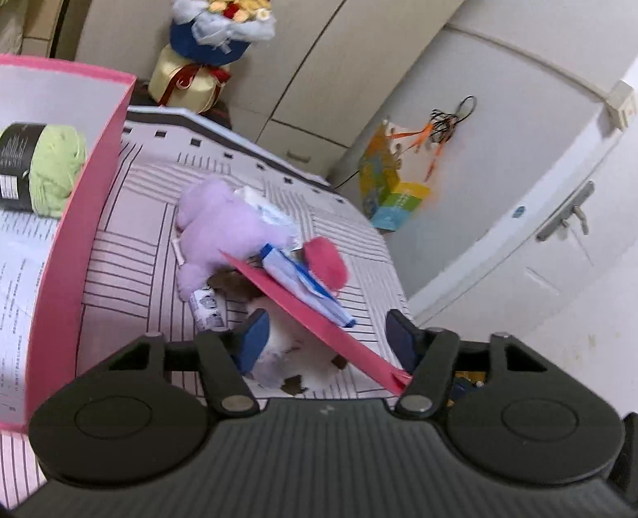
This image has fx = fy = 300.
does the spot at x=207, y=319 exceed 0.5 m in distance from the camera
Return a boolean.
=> False
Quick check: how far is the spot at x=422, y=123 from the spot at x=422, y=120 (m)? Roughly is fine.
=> 0.01 m.
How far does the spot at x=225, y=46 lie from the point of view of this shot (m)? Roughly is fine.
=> 0.51 m.
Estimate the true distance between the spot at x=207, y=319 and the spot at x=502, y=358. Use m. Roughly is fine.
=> 0.22 m.
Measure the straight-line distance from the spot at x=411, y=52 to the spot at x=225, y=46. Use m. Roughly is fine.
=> 0.67 m.
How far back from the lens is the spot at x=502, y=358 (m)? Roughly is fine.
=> 0.07 m.
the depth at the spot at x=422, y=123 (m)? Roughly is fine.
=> 0.85 m.
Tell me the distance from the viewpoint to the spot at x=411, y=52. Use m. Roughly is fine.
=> 0.84 m.
